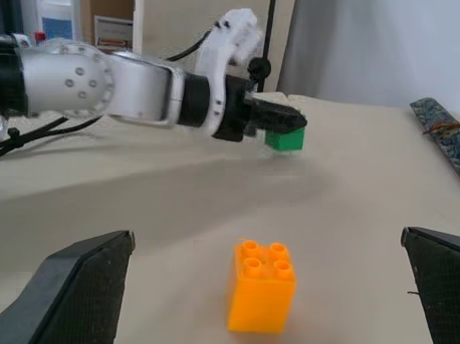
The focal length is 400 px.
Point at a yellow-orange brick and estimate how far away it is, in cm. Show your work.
Position in the image: (262, 274)
Endpoints: (258, 331), (265, 247)
Apparent size = √((265 - 258)² + (331 - 247)²) = 84 px
Physical size ≈ 4.8 cm
Depth = focal length · physical size / apparent size = 400 · 4.8 / 84 = 22.9 cm
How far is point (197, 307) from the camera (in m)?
0.239
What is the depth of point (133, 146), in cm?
41.0
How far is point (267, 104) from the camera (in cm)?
39.7
